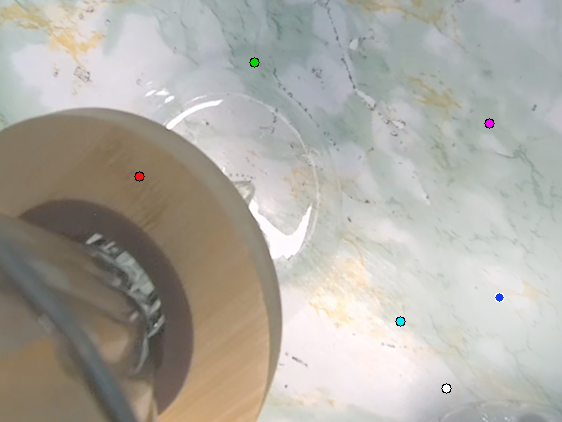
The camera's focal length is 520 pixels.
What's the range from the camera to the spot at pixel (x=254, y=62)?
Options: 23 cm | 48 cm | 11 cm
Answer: 23 cm
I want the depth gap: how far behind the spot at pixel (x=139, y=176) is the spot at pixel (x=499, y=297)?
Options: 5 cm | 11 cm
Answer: 11 cm
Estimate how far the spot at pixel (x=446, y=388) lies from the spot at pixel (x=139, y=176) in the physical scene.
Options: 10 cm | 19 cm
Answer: 19 cm
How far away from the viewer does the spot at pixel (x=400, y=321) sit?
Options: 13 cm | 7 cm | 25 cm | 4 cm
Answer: 25 cm
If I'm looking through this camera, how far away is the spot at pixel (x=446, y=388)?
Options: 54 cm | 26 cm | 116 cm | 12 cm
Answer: 26 cm
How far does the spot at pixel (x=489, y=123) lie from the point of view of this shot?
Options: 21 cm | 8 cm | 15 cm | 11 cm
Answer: 21 cm
